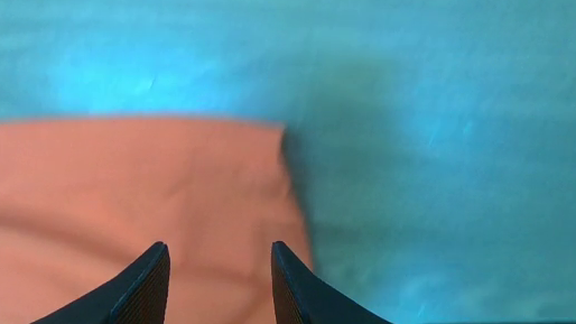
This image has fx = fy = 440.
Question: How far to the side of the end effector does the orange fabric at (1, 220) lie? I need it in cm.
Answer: left 11.8

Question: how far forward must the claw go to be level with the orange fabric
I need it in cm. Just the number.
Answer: 5.9

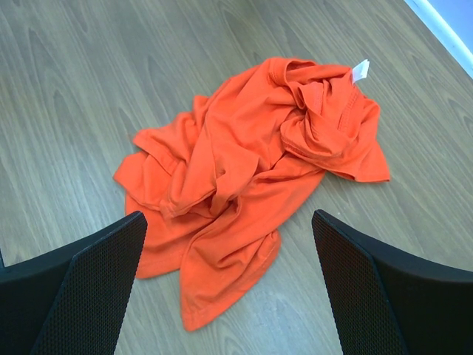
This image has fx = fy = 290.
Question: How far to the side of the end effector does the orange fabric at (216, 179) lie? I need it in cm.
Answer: left 1.7

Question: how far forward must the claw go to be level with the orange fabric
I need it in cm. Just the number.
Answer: 11.4

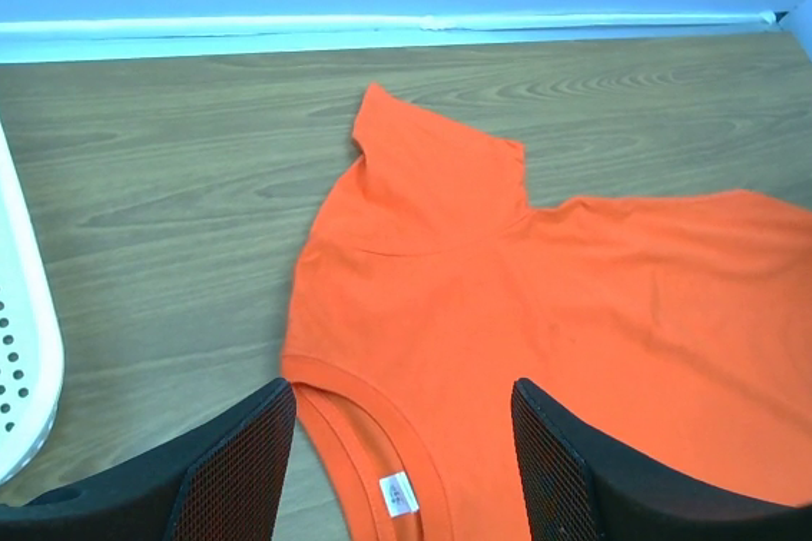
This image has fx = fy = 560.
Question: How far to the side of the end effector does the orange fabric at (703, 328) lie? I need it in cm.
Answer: right 26.0

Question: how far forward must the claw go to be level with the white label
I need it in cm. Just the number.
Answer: 6.7

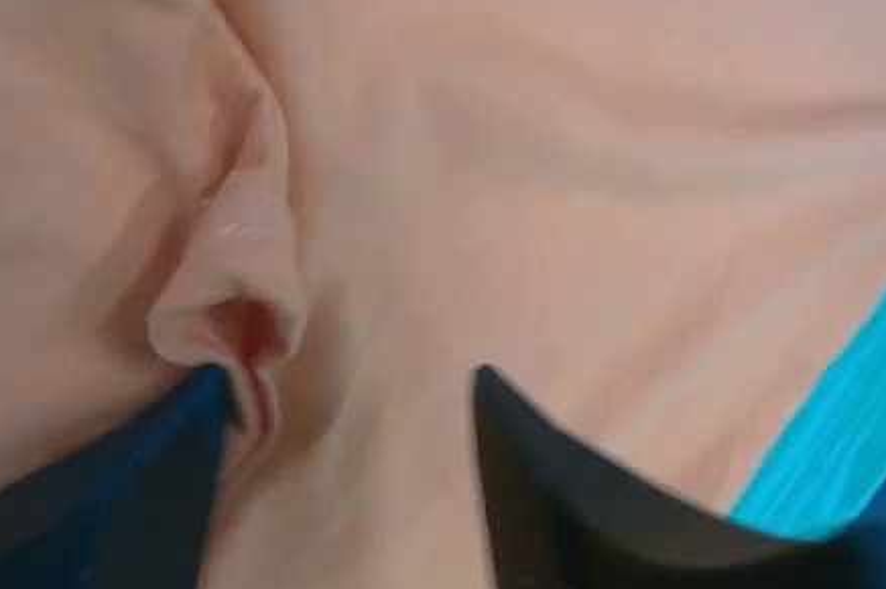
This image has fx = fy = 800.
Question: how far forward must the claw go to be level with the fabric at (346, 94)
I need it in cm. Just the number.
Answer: 5.1

